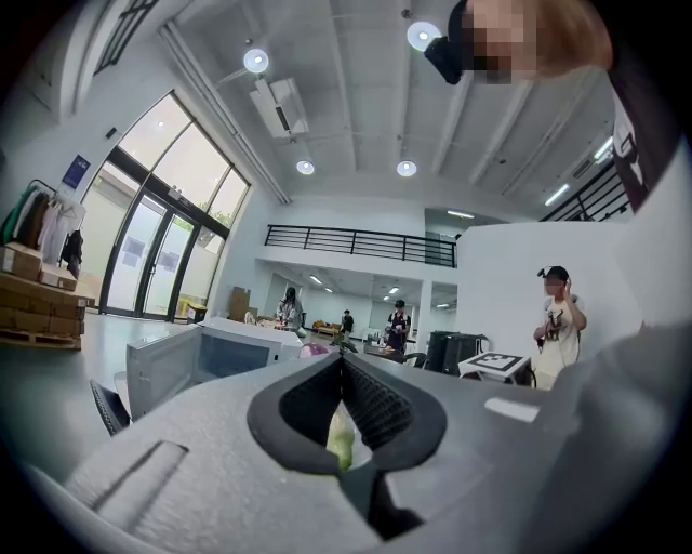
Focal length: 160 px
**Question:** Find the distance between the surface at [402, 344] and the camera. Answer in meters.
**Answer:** Maybe 2.801 m.

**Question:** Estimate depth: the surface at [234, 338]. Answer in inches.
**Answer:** 21.4 in from the camera.

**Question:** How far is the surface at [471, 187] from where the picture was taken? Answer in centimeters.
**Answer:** Maybe 436.4 cm.

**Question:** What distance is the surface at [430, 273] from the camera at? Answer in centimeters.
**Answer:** Approximately 410.7 cm.

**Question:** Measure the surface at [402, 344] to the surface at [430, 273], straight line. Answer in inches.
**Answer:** My estimate is 88.7 in.

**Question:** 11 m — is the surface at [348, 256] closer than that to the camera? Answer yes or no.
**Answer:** yes

